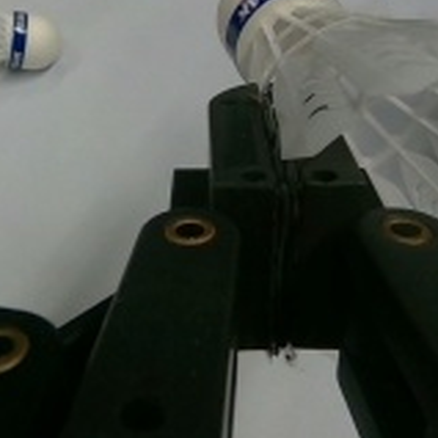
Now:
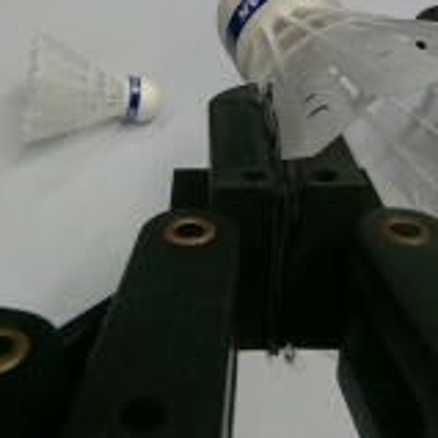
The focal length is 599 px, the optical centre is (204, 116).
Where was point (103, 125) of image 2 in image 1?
out of view
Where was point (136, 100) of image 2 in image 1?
[21, 41]
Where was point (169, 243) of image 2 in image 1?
on the gripper
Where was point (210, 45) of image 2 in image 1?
out of view
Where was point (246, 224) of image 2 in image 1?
on the gripper
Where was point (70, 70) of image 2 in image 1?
out of view
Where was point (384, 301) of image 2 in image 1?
on the gripper
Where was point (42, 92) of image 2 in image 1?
out of view
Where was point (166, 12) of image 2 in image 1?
out of view
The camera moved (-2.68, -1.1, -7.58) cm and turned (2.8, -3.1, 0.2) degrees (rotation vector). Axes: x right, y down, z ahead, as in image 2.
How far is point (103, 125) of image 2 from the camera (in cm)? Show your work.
In image 1: out of view, so can't triangulate
Depth by eye ~ 35.9 cm
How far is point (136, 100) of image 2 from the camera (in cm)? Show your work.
In image 1: (21, 41)
Lens distortion: small
Without the rotation = (21, 41) rotated by (-2.8, 3.1, -0.2) degrees = (56, 72)
Parallax in x = 56 - 136 = -80 px
Pixels from centre = 56 - 204 = -148 px
Depth = (focal length * move right - pixels from centre * move ahead) / parallax = (599 * (-2.68) - (-148) * (-7.58)) / (-80) = (-1605.32 - 1121.84) / (-80) = -2727.16 / (-80) = 34.1 cm
